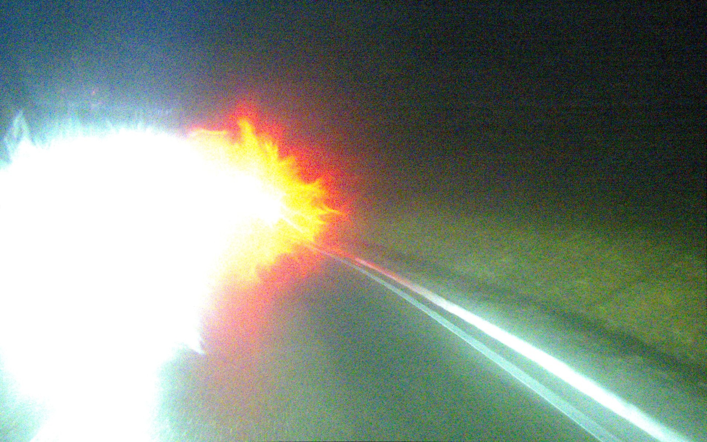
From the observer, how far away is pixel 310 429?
836 centimetres

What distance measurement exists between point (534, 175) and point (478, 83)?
13.6 metres

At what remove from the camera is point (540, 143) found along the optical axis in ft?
104

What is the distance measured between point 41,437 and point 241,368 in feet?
10.4

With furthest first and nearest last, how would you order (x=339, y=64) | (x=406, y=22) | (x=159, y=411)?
(x=339, y=64)
(x=406, y=22)
(x=159, y=411)

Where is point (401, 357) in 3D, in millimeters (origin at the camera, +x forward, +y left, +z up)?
(11742, -472, -1302)

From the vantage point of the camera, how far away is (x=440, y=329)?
13955 millimetres

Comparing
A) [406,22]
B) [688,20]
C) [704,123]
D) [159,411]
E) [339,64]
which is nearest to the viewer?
[159,411]

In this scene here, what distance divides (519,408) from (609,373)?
95 cm

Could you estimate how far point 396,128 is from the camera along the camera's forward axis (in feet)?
161

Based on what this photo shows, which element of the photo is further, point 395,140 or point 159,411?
point 395,140

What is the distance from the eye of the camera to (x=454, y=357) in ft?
39.3

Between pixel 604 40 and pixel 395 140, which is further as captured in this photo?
pixel 395 140

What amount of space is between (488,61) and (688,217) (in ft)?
68.0

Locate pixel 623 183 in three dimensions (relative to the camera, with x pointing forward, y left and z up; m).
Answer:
(21.49, -4.63, 0.56)

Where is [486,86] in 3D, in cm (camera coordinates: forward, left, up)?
(3661, -394, 377)

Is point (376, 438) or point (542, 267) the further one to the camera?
point (542, 267)

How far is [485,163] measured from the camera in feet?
119

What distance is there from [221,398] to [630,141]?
16222 mm

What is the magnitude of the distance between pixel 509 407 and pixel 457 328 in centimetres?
486

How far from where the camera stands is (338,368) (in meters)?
11.2

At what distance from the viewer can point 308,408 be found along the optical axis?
915 cm

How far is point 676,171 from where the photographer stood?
20.1 meters
